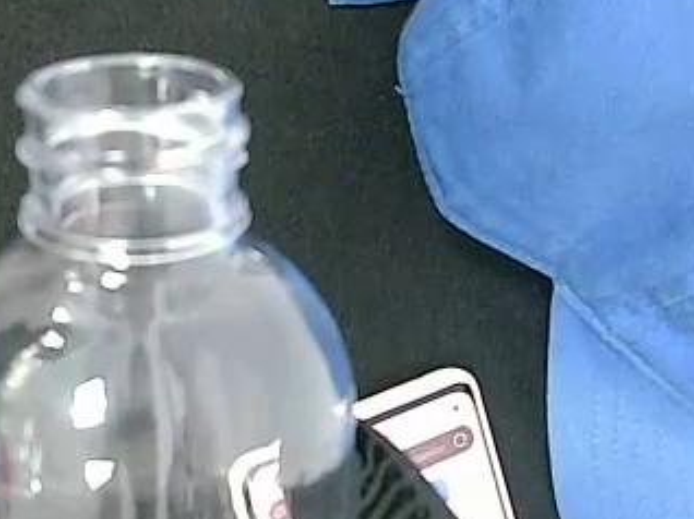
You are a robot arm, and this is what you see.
- Is point x=278, y=216 less than 21 inches from the camera?
- Yes.
- Please report the distance between the lens and point x=125, y=1.
- Roughly 9 inches.
- Give the depth of point x=354, y=264 relative to the camera.
- Roughly 10 inches.
- What's the distance from my viewpoint to point x=426, y=459?
- Roughly 10 inches.
- Estimate the camera's range to point x=103, y=430.
- Roughly 4 inches.
- How far from the camera would you say point x=247, y=179 is?
- Roughly 10 inches.
